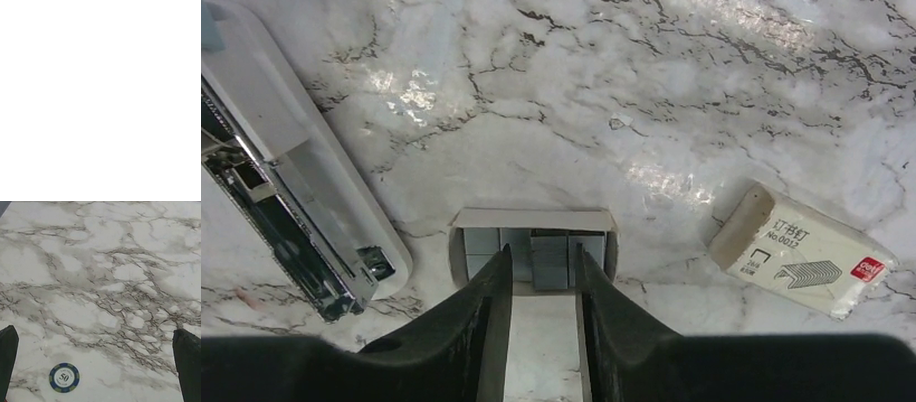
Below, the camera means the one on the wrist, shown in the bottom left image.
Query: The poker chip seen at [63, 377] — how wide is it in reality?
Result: About 4.0 cm
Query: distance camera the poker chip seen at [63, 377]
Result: About 36.4 cm
